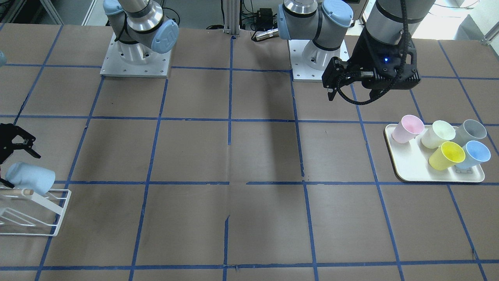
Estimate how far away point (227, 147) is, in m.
0.92
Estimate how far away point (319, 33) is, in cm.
95.8
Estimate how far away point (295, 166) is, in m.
0.90
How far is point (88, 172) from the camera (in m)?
0.85
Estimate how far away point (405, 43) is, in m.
0.36
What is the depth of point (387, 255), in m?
0.77
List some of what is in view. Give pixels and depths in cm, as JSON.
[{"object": "grey plastic cup", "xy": [471, 129], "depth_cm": 92.8}, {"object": "yellow plastic cup", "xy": [450, 153], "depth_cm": 88.6}, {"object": "blue plastic cup on tray", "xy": [476, 153], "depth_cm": 88.9}, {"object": "cream plastic tray", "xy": [410, 159], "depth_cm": 92.2}, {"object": "pale green plastic cup", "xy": [440, 131], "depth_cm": 92.6}, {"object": "pink plastic cup", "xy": [409, 126], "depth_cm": 93.9}]
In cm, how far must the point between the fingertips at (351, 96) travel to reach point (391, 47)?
17.2
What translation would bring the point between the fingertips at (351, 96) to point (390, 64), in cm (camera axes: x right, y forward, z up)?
-0.4, -17.2, 2.0
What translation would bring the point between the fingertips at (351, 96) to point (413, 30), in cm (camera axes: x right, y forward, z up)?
2.4, -18.3, 6.8
